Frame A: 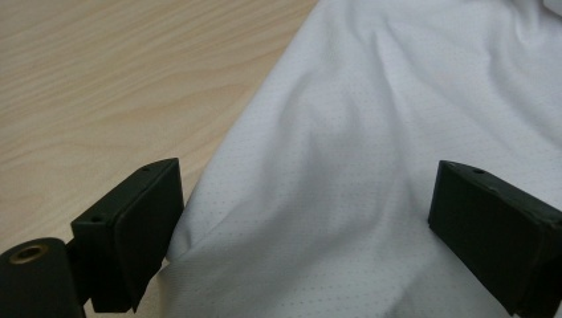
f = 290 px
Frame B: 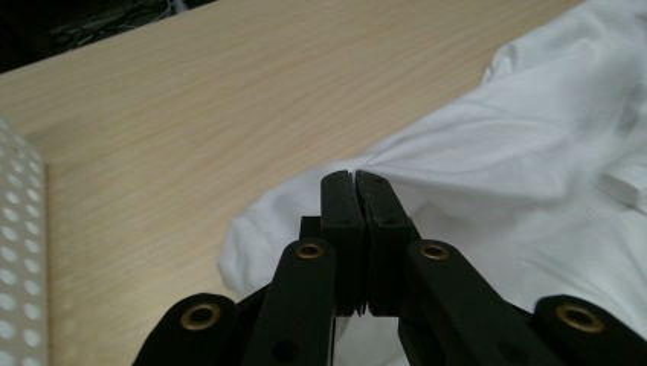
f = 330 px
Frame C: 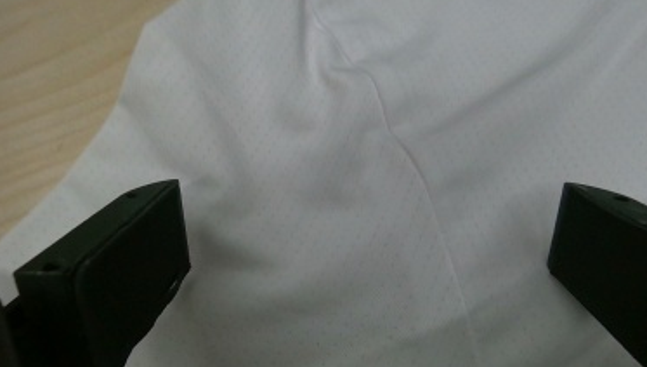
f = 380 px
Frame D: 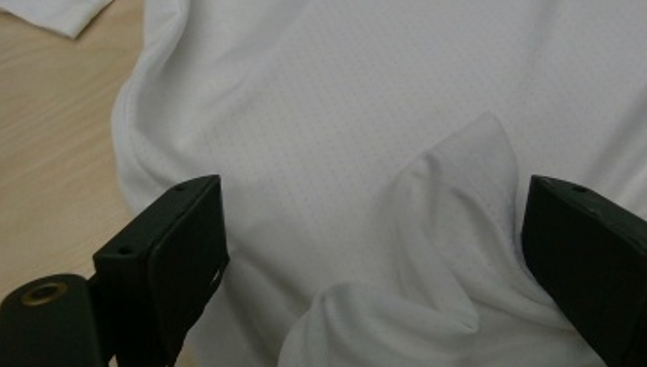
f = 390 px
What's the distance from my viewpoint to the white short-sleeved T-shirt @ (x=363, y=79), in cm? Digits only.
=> 13
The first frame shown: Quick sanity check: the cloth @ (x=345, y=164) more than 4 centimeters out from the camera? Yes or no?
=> Yes
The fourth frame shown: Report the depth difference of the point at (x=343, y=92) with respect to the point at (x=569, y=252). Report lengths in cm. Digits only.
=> 6
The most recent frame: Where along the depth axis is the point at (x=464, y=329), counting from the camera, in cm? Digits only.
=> 8
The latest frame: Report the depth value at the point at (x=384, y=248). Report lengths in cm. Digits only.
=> 10
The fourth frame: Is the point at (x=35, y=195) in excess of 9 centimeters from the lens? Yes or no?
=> Yes
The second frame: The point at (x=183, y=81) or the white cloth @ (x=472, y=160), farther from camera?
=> point at (x=183, y=81)
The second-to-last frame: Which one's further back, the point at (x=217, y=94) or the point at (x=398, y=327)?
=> point at (x=217, y=94)
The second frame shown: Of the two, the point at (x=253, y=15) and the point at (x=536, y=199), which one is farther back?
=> point at (x=253, y=15)
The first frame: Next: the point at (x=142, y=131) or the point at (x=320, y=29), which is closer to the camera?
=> point at (x=142, y=131)
